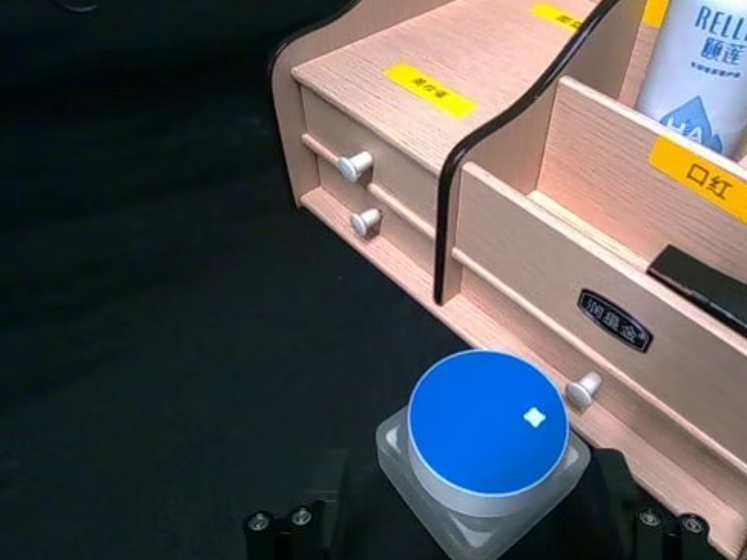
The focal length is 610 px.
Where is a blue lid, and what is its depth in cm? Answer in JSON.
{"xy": [488, 422], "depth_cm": 19.9}
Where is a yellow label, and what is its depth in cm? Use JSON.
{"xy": [672, 160], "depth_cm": 22.7}
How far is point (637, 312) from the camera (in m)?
0.203
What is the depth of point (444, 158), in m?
0.246
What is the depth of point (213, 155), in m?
0.369
